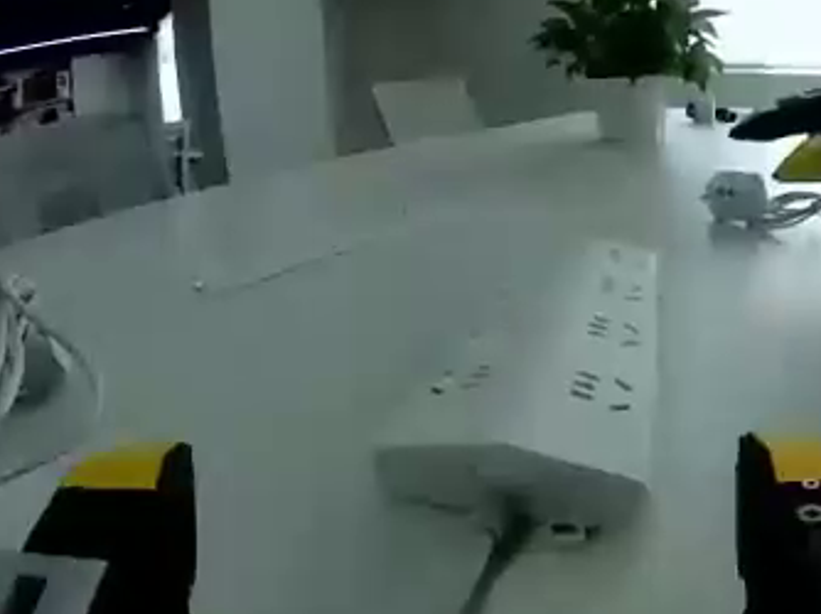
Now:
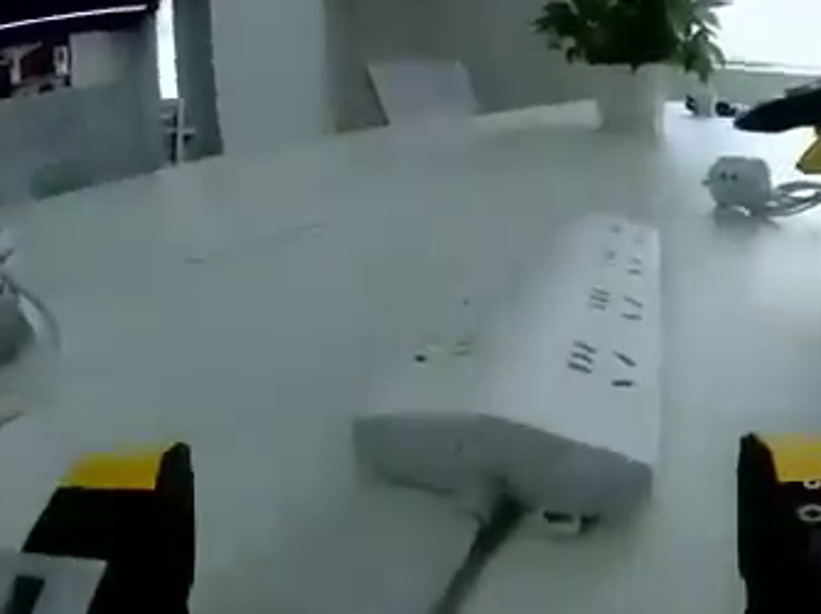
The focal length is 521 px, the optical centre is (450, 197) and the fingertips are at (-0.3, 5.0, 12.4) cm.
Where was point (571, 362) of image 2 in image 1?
[573, 389]
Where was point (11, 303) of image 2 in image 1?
[41, 346]
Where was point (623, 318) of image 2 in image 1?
[621, 344]
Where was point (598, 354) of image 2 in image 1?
[599, 381]
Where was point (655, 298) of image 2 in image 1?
[651, 322]
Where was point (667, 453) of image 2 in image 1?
[662, 469]
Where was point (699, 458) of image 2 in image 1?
[695, 468]
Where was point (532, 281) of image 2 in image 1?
[536, 311]
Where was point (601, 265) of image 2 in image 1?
[601, 291]
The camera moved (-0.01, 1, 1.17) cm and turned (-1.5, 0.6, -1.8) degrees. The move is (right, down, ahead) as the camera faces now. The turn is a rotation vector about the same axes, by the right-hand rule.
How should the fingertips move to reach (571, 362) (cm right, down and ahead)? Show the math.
Same point in image 1: (573, 389)
Lens distortion: too large to triangulate
Estimated depth ≈ 15.3 cm
Right of the camera ≈ 3.8 cm
Down from the camera ≈ 5.1 cm
From the fingertips = (right, down, depth) - fingertips = (3.8, 5.1, 15.3) - (-0.3, 5.0, 12.4) = (4.1, 0.1, 2.9) cm
Would closing now pinch that exact spot? no
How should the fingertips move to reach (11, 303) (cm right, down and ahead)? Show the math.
Same point in image 1: (41, 346)
Lens distortion: too large to triangulate
Estimated depth ≈ 20.1 cm
Right of the camera ≈ -23.7 cm
Down from the camera ≈ 5.7 cm
From the fingertips = (right, down, depth) - fingertips = (-23.7, 5.7, 20.1) - (-0.3, 5.0, 12.4) = (-23.4, 0.7, 7.7) cm
Would closing now pinch that exact spot? no
